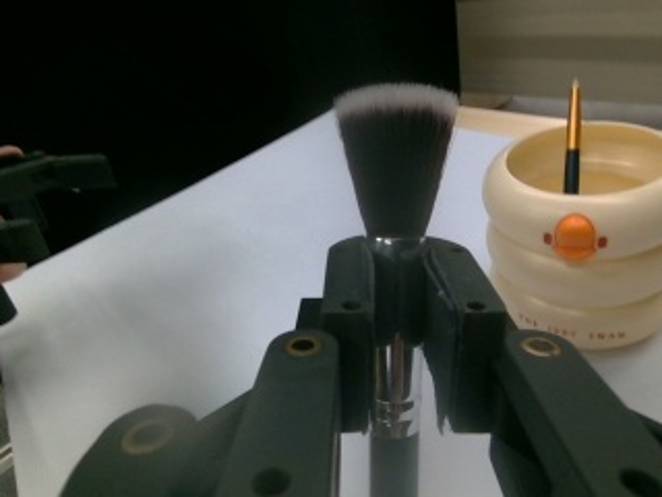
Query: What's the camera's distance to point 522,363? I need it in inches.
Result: 2.5
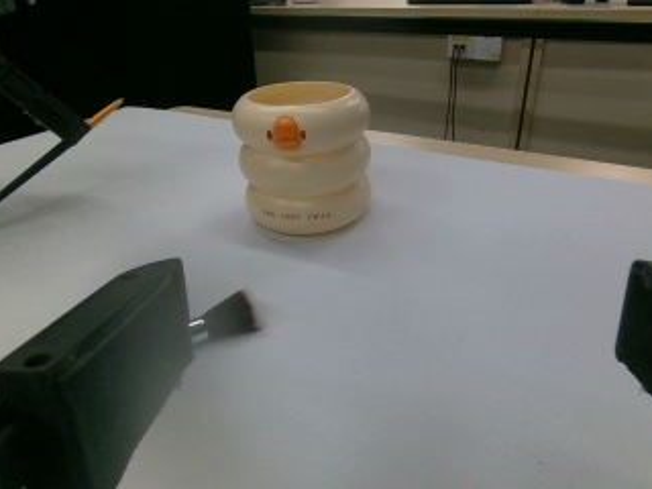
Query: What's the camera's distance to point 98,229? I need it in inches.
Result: 15.0
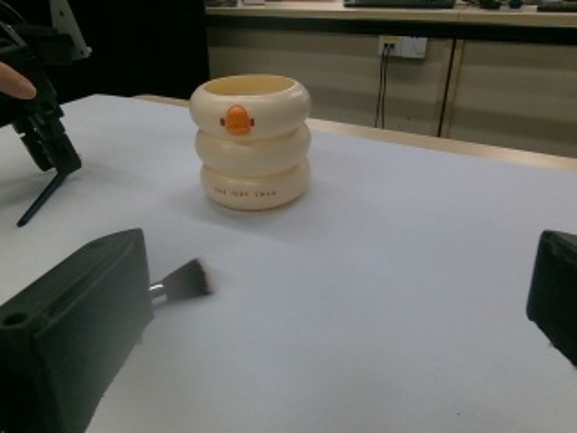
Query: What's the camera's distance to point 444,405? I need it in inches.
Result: 7.3
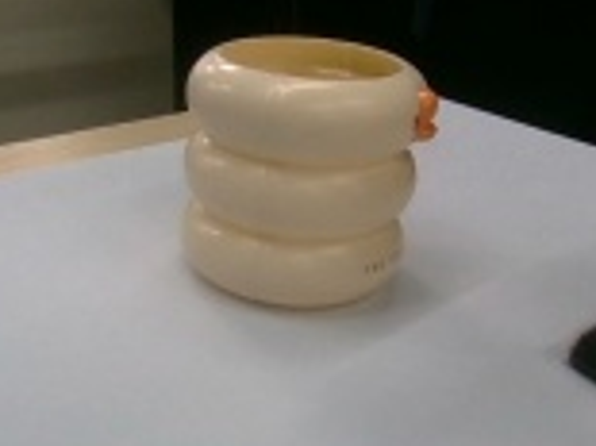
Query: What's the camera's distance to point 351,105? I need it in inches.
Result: 13.0
